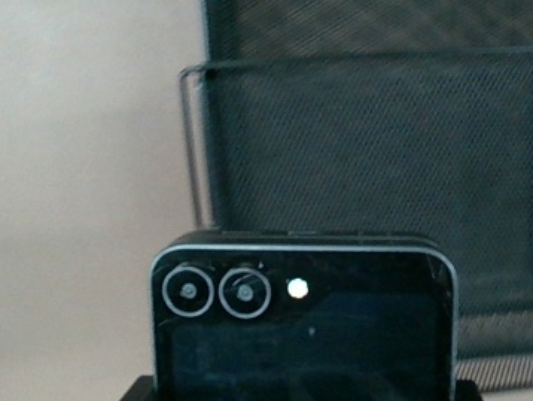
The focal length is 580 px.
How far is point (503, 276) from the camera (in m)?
0.48
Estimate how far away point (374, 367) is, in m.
0.14
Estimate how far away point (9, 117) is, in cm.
42.3
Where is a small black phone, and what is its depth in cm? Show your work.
Position in the image: (304, 346)
Edge pixels: (158, 389), (453, 389)
Size in pixels = 453 - 158 = 295 px
Actual size ~ 7.4 cm
Depth = focal length * actual size / size in pixels = 580 * 7.4 / 295 = 14.5 cm
